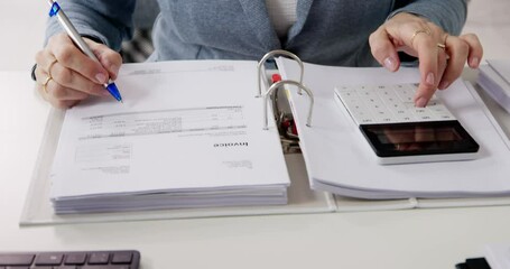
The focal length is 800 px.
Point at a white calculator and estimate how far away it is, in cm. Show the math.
Position in the image: (406, 124)
Endpoints: (335, 94), (476, 155)
Size in pixels = √((476 - 335)² + (155 - 94)²) = 154 px
True size ≈ 14.9 cm
Distance from the camera = focal length · true size / size in pixels = 800 · 14.9 / 154 = 77.4 cm
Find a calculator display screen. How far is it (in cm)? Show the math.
Position in the image: (419, 138)
Endpoints: (365, 137), (475, 141)
Size in pixels = √((475 - 365)² + (141 - 137)²) = 110 px
True size ≈ 10.4 cm
Distance from the camera = focal length · true size / size in pixels = 800 · 10.4 / 110 = 75.6 cm
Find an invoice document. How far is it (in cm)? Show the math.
Position in the image: (169, 141)
Endpoints: (55, 159), (275, 128)
Size in pixels = √((275 - 55)² + (159 - 128)²) = 222 px
True size ≈ 20.9 cm
Distance from the camera = focal length · true size / size in pixels = 800 · 20.9 / 222 = 75.3 cm
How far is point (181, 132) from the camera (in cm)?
76.3
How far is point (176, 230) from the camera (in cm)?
69.8
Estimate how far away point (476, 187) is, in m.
0.725
